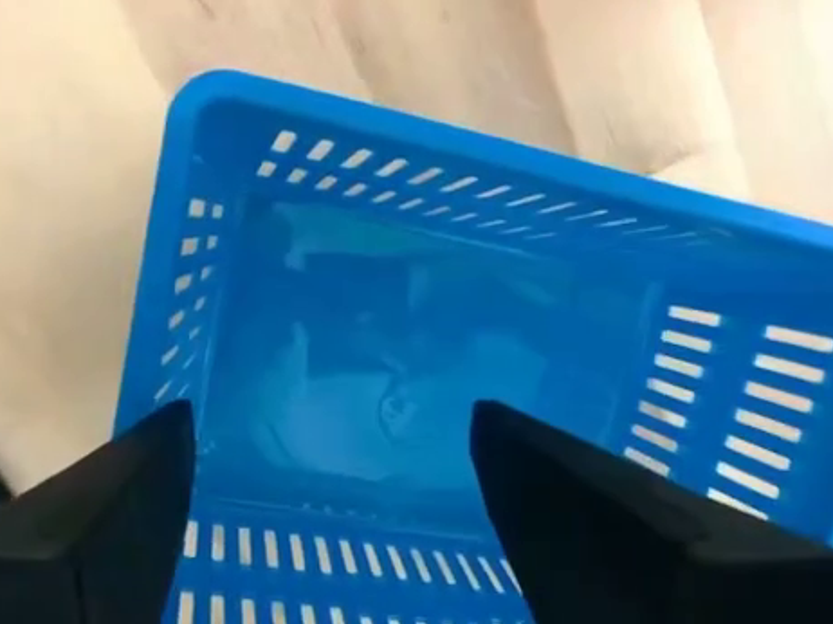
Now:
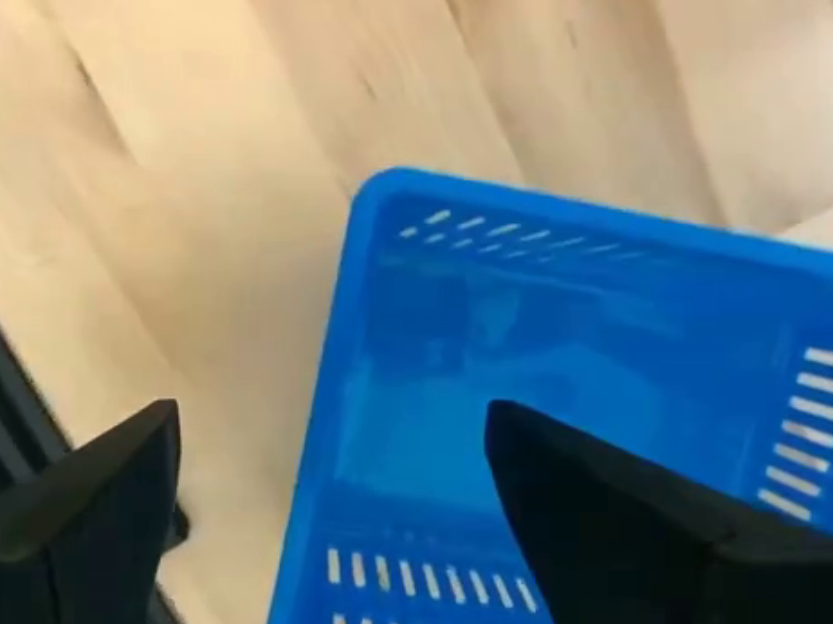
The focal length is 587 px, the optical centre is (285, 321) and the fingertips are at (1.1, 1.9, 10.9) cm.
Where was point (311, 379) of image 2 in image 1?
[126, 329]
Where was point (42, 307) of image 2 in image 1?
out of view
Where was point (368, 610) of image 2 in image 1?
[220, 585]
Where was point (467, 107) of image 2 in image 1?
[316, 30]
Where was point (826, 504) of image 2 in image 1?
[682, 458]
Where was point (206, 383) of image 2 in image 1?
[31, 346]
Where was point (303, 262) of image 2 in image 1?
[137, 205]
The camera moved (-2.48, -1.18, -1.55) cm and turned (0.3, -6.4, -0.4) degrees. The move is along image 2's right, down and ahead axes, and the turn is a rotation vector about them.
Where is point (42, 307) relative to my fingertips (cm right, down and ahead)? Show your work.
In image 1: out of view, so can't triangulate
Depth ~ 16.2 cm
Right of the camera = (x - centre x) * depth / focal length = (42 - 285) * 16.2 / 587 = -6.7 cm
Down from the camera = (y - centre y) * depth / focal length = (307 - 321) * 16.2 / 587 = -0.4 cm
From the fingertips = (right, down, depth) - fingertips = (-6.7, -0.4, 16.2) - (1.1, 1.9, 10.9) = (-7.8, -2.3, 5.3) cm
Between the fingers? no
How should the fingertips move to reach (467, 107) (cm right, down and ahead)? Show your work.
In image 1: (316, 30)
Lens distortion: small
Corrected for the turn = (316, 30) rotated by (-0.3, 6.4, 0.4) degrees = (384, 31)
Parallax in x = 384 - 467 = -83 px
Pixels from centre = 384 - 285 = 99 px
Depth = (focal length * move right - pixels from centre * move ahead) / parallax = (587 * (-2.48) - 99 * (-1.55)) / (-83) = (-1455.76 - (-153.45)) / (-83) = -1302.31 / (-83) = 15.7 cm
Right of the camera = (x - centre x) * depth / focal length = (467 - 285) * 15.7 / 587 = 4.9 cm
Down from the camera = (y - centre y) * depth / focal length = (107 - 321) * 15.7 / 587 = -5.7 cm
From the fingertips = (right, down, depth) - fingertips = (4.9, -5.7, 15.7) - (1.1, 1.9, 10.9) = (3.8, -7.6, 4.8) cm
Between the fingers? no
